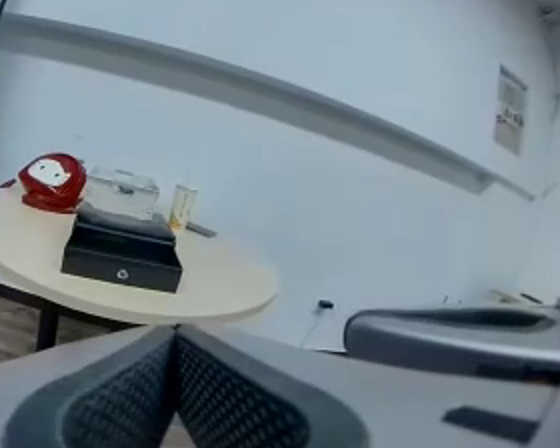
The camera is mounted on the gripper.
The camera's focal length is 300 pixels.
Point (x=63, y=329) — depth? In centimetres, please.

117.0 cm

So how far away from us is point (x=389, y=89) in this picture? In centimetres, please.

155.3 cm

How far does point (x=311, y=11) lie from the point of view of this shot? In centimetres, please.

130.2 cm

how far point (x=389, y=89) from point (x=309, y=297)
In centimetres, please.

120.2 cm

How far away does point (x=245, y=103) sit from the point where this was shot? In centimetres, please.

140.6 cm

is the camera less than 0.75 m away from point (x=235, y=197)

No

